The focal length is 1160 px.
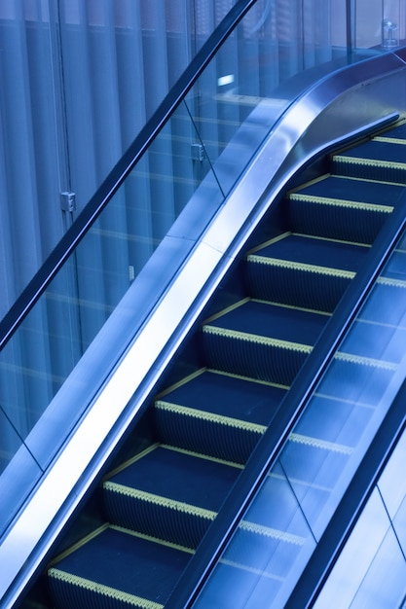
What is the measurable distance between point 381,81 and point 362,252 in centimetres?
144

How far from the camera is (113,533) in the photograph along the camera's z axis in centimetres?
531

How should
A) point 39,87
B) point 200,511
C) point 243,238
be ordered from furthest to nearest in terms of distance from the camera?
point 39,87
point 243,238
point 200,511

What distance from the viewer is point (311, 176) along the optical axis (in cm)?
664

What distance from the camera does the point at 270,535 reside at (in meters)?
4.39

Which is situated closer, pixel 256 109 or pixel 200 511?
pixel 200 511

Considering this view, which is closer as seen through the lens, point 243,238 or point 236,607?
point 236,607

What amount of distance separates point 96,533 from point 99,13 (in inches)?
145

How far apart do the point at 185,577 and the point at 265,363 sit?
1.60 metres

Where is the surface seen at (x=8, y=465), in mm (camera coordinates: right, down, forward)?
(-887, 734, 5266)

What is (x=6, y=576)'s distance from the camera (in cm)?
496

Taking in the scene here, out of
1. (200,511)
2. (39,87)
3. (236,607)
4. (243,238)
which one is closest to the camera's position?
(236,607)

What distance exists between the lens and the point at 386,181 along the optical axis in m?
6.59

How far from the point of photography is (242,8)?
6371 millimetres

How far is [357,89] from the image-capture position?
6.79 metres

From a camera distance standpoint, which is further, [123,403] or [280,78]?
[280,78]

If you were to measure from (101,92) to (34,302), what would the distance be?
8.86 feet

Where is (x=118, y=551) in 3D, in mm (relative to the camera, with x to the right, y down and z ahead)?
(-377, 1098, 5145)

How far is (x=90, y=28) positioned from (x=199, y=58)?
1.65m

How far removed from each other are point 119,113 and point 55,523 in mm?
3493

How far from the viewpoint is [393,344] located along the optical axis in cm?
478

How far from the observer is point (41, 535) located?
5078mm

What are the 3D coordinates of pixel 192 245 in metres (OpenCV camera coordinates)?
(-0.06, -0.30, 5.95)
